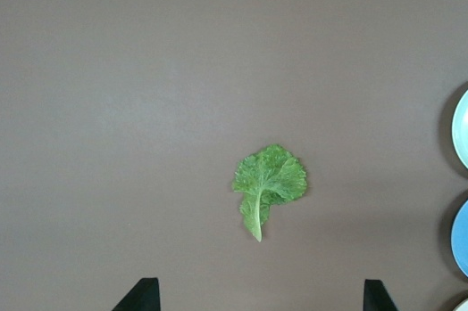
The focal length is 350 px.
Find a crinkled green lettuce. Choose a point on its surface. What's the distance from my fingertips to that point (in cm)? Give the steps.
Where the fingertips would meet: at (261, 299), depth ≈ 16.4 cm
Crinkled green lettuce: at (269, 175), depth ≈ 61.9 cm
Forward = object depth − fingertip depth = 61.9 − 16.4 = 45.5 cm
Right of the fingertips ≈ -1.5 cm
Down from the fingertips ≈ -4.9 cm
Straight-line distance = √(forward² + right² + down²) = √(45.5² + (-1.5)² + (-4.9)²) = 45.8 cm
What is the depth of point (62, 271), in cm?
64.4
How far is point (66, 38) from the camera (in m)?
0.61
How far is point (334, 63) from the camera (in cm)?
62.2
